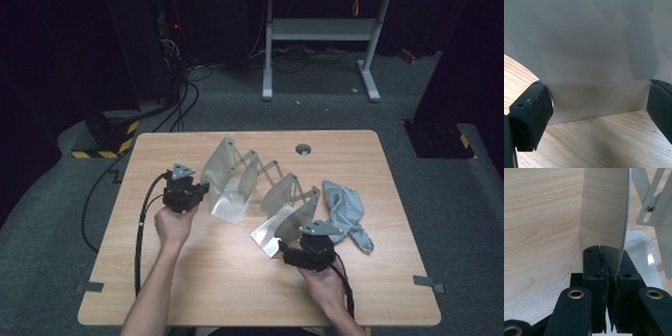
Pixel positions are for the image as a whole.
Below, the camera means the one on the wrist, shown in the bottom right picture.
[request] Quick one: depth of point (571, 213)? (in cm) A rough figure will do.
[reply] 27
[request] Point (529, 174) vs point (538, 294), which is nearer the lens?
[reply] point (538, 294)
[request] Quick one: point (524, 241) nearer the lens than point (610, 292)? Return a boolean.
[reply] False
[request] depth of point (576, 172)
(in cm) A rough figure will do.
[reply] 33
